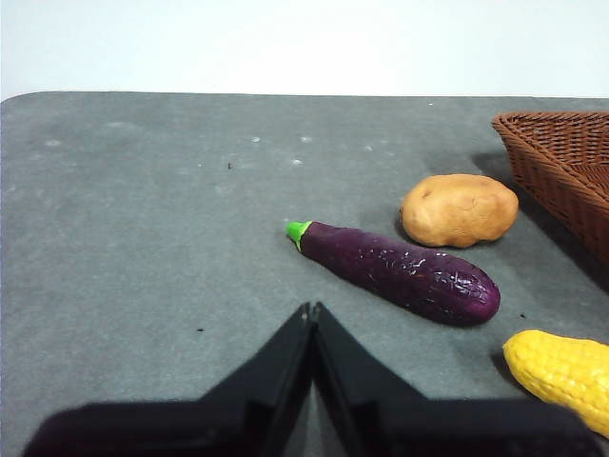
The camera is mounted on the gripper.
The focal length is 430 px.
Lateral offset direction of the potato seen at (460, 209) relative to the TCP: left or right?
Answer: right
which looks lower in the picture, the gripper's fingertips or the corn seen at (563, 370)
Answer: the corn seen at (563, 370)
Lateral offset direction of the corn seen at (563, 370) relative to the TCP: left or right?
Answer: right
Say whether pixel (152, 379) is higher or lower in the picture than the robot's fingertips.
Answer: lower
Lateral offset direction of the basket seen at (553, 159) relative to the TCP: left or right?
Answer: right
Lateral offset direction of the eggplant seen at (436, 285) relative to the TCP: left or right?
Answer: right
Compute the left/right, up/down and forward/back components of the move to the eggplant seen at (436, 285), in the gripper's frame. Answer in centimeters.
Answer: 8.0 centimeters to the right, 5.9 centimeters down, 13.3 centimeters forward
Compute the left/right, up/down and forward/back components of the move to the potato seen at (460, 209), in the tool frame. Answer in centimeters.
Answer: 11.8 centimeters to the right, 3.4 centimeters down, 21.3 centimeters forward
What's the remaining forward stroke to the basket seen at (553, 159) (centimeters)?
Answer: 26.3 centimeters
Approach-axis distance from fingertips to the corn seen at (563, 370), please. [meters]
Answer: 0.069 meters
